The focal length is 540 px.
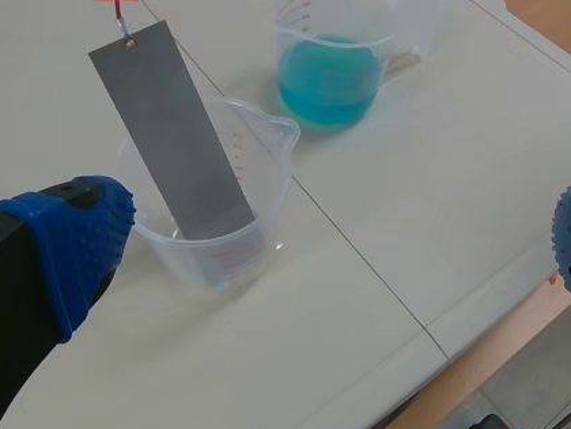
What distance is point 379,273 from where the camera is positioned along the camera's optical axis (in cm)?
33.9

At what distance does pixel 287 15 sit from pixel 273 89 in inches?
2.33

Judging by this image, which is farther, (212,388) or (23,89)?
(23,89)

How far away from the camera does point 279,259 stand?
345mm

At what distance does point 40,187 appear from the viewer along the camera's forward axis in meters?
0.372

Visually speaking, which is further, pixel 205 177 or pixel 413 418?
pixel 413 418

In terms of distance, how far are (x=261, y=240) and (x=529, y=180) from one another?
19.7 centimetres

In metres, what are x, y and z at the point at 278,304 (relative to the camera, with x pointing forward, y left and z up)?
(0.330, 0.004, -0.054)

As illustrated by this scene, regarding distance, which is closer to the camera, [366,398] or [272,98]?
[366,398]

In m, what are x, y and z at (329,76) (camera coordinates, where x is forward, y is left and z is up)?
(0.358, -0.030, 0.093)

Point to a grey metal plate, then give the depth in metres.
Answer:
(171, 134), 0.291 metres

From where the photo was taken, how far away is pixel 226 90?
420mm

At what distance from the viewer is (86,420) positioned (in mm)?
293

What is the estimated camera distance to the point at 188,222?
0.318 m

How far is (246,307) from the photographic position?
329mm

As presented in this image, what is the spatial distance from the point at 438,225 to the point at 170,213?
17.5 centimetres

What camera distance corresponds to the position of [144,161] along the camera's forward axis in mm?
293

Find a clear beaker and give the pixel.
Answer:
(263,196)

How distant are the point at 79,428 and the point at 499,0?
48.2 centimetres
